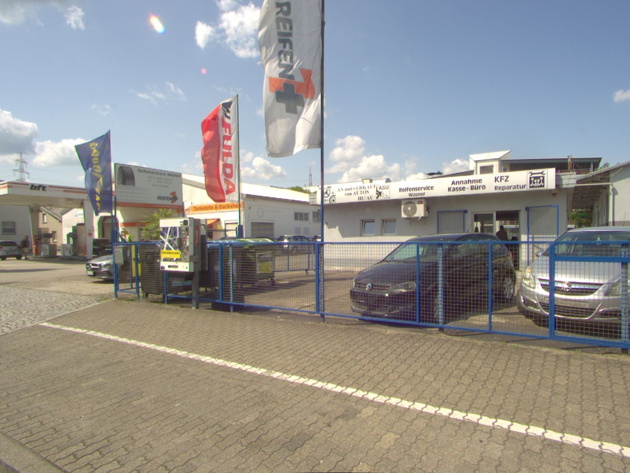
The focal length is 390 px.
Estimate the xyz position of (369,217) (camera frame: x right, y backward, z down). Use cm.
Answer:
(230, -1617, -75)

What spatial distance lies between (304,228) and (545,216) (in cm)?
2594

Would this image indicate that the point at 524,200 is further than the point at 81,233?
No

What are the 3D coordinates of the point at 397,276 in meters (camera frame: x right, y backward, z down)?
(1.20, -5.56, 0.56)

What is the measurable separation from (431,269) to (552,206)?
9.38 metres

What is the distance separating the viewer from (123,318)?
7118mm

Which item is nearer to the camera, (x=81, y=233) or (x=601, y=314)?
(x=601, y=314)

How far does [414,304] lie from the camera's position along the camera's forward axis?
19.5 feet

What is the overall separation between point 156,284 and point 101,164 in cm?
1126

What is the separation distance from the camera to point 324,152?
248 inches

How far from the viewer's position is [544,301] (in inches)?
207

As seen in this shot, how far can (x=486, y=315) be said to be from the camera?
21.4ft

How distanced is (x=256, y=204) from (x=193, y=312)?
2443 centimetres

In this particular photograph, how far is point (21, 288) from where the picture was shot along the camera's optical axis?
478 inches

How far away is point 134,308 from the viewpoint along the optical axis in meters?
8.02

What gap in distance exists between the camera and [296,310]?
7811mm

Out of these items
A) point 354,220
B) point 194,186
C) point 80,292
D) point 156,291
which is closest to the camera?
point 156,291

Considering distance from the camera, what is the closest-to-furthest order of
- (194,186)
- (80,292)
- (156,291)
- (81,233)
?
(156,291) < (80,292) < (81,233) < (194,186)

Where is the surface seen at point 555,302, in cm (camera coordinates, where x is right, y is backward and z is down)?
(284, -440, 75)

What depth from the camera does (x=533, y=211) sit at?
1264 cm

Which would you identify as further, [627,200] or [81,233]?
[81,233]

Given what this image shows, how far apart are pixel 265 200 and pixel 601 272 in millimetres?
29247

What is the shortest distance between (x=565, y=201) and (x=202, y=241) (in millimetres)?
11238
